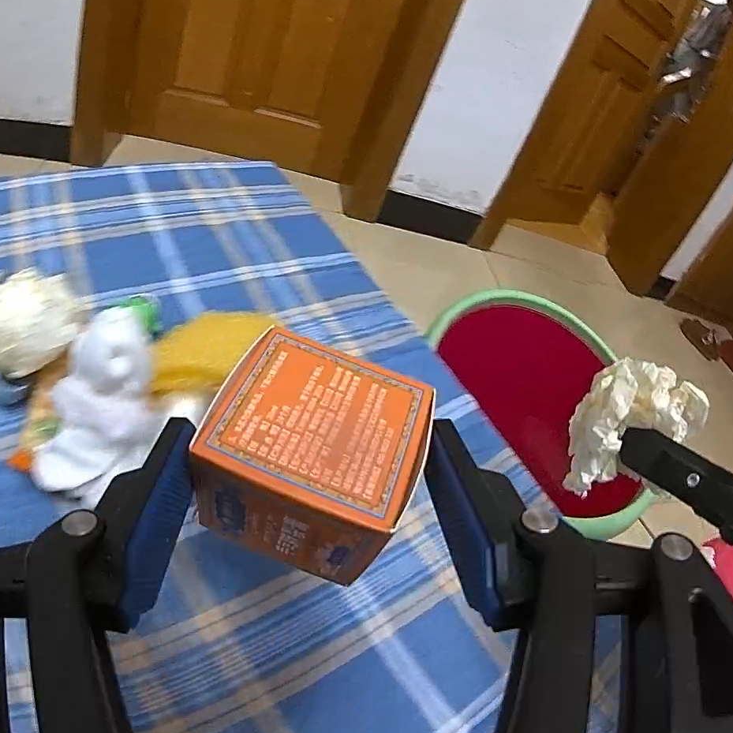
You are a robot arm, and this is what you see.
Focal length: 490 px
- Determine whether the orange box is wider than 0.03 meters.
- yep
- Guess how far the orange box is from the lens. Round it. Answer in a sentence.
- It's about 0.10 meters away.
